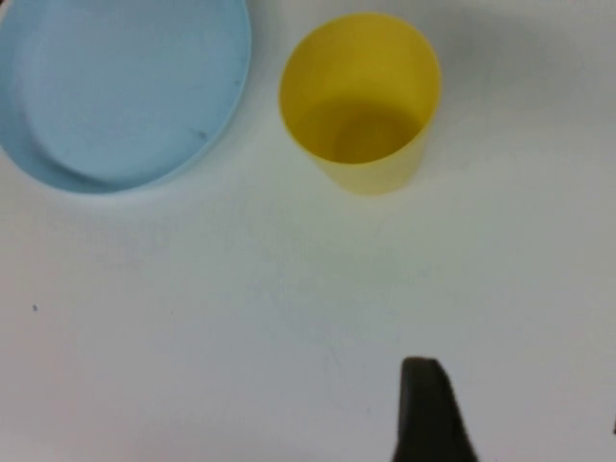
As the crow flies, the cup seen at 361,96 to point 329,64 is 4 centimetres.
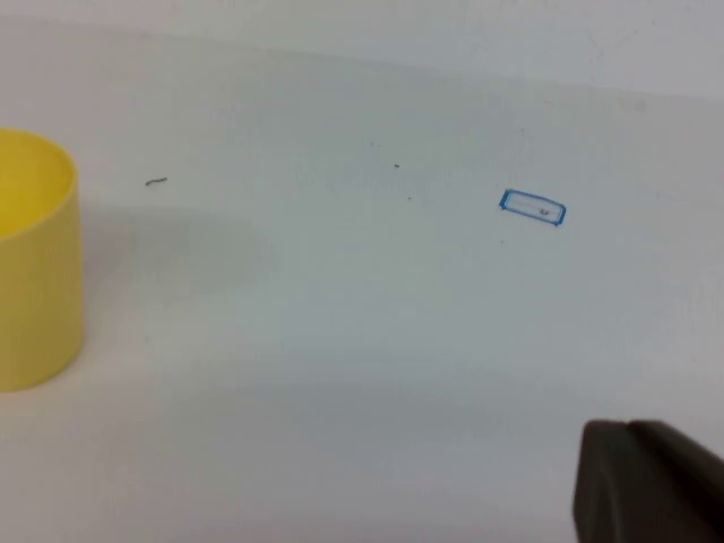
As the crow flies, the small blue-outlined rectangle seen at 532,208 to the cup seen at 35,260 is 26 centimetres.
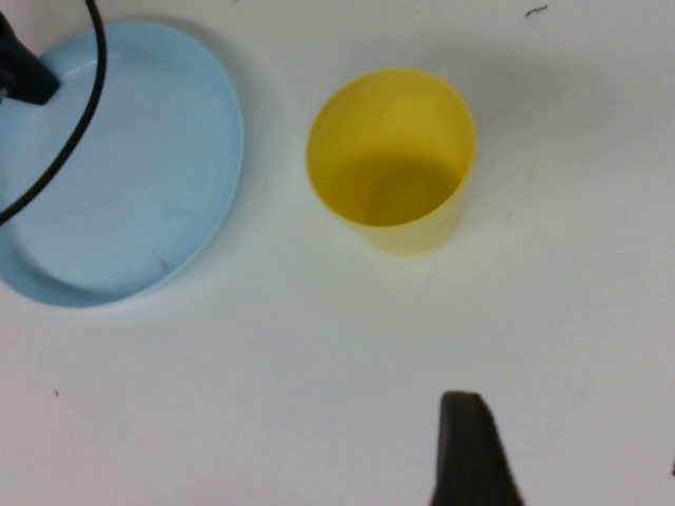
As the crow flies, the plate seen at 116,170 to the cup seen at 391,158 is 18 centimetres.
